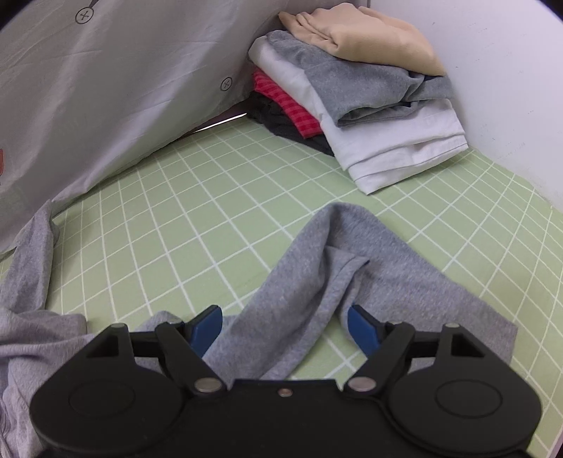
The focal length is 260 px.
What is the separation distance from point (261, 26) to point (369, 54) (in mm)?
229

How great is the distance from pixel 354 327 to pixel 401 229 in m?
0.17

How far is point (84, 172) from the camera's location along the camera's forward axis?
0.33 metres

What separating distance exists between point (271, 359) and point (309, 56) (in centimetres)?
35.5

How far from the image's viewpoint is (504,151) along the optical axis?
324mm

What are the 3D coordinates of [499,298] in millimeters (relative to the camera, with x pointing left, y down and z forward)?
(-209, 52, 194)

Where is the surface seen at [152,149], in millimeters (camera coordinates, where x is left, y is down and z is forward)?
(231, -164, 388)

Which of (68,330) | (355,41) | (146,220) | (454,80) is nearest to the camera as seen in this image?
(68,330)

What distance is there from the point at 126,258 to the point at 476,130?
0.58 meters

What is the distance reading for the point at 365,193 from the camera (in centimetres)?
29.9

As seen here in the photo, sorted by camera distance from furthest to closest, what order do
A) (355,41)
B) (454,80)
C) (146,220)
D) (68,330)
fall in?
(454,80) → (146,220) → (355,41) → (68,330)

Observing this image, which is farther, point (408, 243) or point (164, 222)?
point (164, 222)

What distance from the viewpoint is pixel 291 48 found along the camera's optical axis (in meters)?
0.31

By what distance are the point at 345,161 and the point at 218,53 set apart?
270mm

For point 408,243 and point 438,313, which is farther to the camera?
point 408,243

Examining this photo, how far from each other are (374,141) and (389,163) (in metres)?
0.03

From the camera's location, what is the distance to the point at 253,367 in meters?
0.17

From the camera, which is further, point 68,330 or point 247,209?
point 247,209

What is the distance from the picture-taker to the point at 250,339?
0.549ft

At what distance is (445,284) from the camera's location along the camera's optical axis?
198 millimetres

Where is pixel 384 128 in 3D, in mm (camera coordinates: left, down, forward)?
(-123, -148, 293)

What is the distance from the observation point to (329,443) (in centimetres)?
3.9

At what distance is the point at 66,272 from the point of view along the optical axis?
0.25 m
